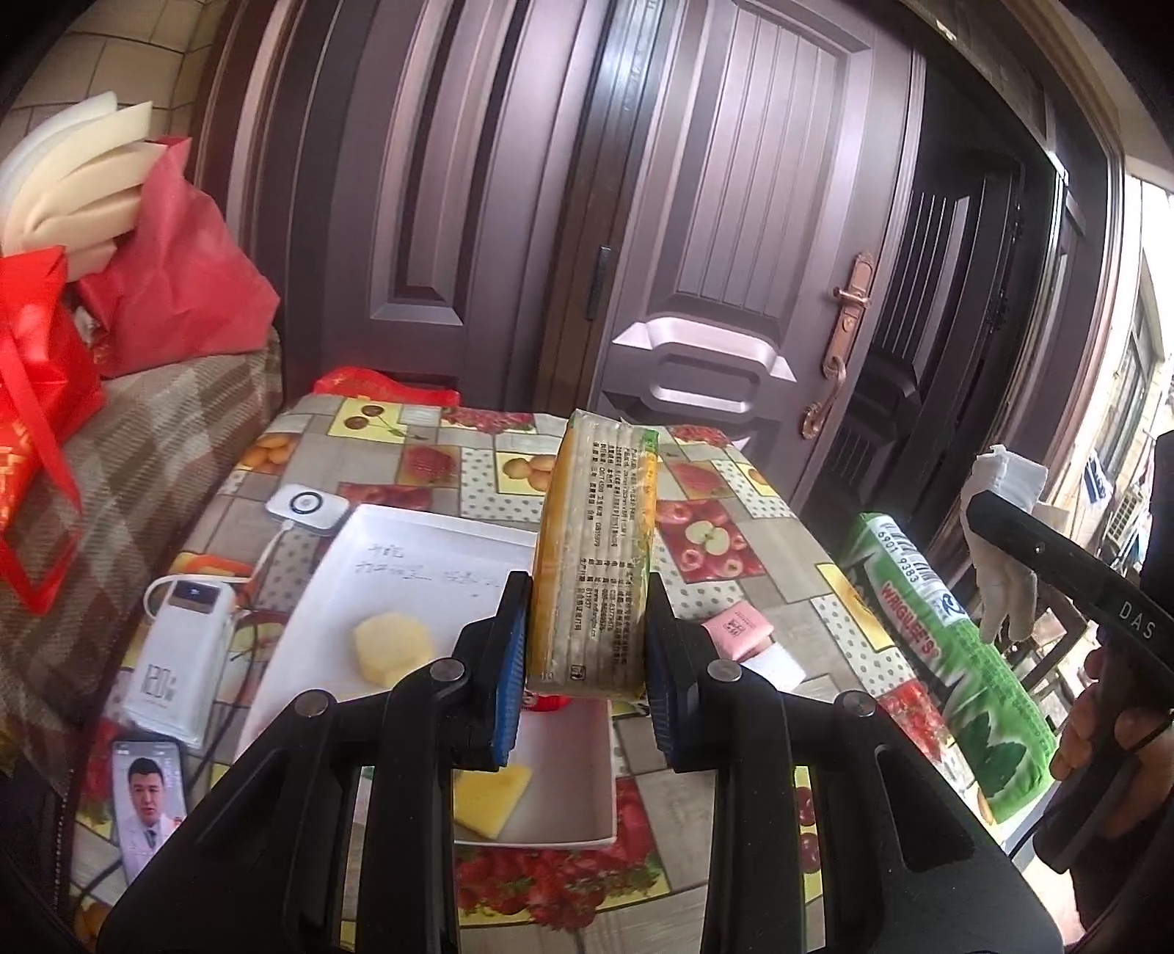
Question: How wide does the hand have to open to take the yellow tissue pack at <593, 561> (meters)? Leave out the unit.
Answer: 0.027

Question: From this vantage point, how far off is the yellow sponge cube at <483, 796> (meters)? Leave out the unit.
Answer: 0.235

